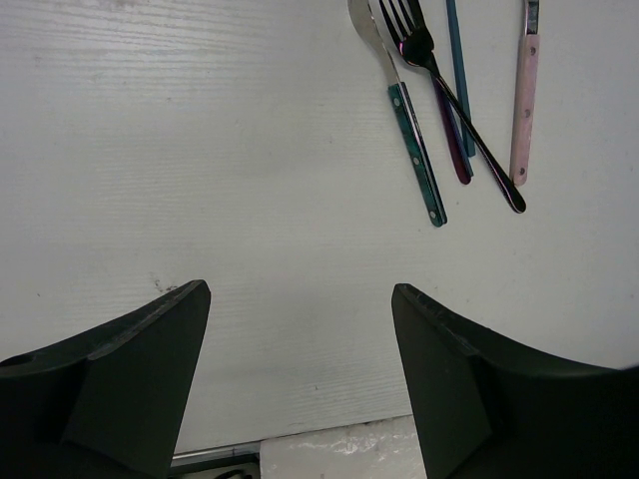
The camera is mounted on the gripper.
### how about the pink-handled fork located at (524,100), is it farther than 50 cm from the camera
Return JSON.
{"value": false}

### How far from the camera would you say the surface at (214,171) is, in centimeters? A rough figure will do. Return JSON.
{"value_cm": 27}

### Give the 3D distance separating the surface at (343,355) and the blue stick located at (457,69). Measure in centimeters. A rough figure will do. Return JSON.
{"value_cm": 24}

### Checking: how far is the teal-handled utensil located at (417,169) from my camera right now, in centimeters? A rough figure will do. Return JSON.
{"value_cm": 30}

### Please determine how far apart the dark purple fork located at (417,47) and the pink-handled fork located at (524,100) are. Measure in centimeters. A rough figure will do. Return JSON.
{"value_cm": 10}

